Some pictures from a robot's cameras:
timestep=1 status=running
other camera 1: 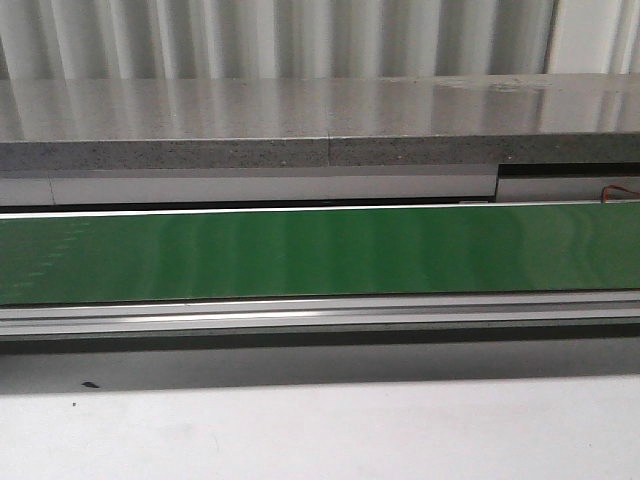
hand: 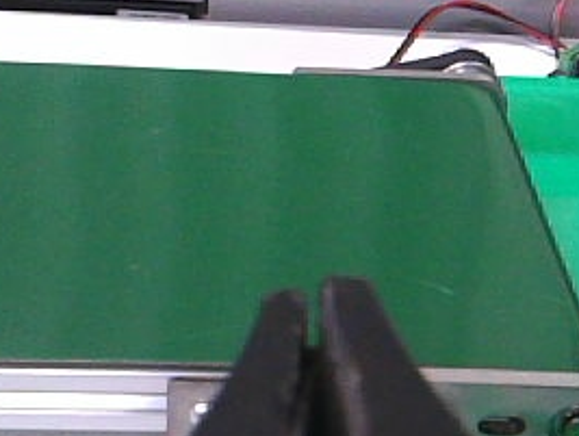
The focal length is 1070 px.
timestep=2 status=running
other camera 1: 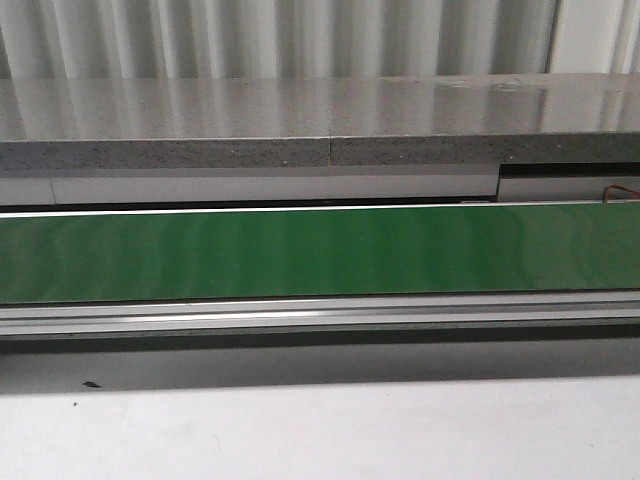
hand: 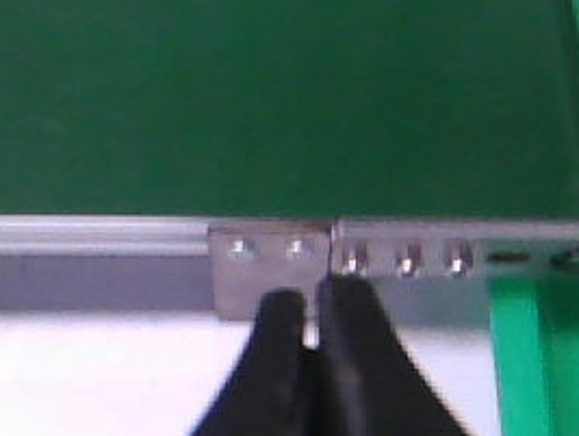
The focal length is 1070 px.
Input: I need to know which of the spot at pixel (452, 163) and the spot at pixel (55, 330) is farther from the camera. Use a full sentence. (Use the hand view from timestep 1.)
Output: Of the spot at pixel (452, 163) and the spot at pixel (55, 330), the one farther from the camera is the spot at pixel (452, 163).
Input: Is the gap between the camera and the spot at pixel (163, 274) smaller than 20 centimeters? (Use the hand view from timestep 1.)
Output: Nope.
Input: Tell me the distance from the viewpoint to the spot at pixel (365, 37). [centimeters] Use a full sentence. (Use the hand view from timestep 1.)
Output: The depth at the spot at pixel (365, 37) is 56 centimeters.
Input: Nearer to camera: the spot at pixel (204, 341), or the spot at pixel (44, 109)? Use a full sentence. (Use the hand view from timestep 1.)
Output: Between the spot at pixel (204, 341) and the spot at pixel (44, 109), the one that comes first in depth is the spot at pixel (204, 341).
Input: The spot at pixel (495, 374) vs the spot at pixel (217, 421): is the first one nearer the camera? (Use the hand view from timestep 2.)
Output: Nope.
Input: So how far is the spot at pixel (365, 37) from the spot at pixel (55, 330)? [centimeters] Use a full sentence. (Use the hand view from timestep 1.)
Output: The 3D distance between the spot at pixel (365, 37) and the spot at pixel (55, 330) comes to 33 centimeters.
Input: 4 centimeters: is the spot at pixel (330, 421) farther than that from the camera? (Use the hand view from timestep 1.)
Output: Yep.
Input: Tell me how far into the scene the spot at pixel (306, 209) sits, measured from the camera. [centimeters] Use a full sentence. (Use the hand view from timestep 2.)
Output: The camera is separated from the spot at pixel (306, 209) by 29 centimeters.
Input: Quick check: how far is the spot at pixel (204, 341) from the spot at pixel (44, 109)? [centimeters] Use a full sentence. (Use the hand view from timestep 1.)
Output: Measured point to point, the spot at pixel (204, 341) and the spot at pixel (44, 109) are 12 centimeters apart.
